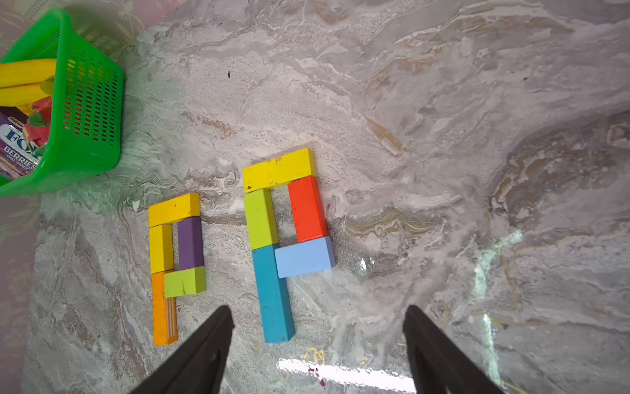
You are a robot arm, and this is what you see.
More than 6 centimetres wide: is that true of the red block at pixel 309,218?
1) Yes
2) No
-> 2) No
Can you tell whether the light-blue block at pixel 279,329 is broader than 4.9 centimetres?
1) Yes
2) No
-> 2) No
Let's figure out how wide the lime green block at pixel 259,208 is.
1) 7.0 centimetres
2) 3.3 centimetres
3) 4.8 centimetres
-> 2) 3.3 centimetres
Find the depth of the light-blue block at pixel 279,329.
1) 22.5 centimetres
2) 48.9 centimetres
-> 1) 22.5 centimetres
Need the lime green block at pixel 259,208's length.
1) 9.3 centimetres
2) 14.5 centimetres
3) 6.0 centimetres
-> 3) 6.0 centimetres
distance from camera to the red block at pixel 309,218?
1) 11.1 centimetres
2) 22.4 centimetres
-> 2) 22.4 centimetres
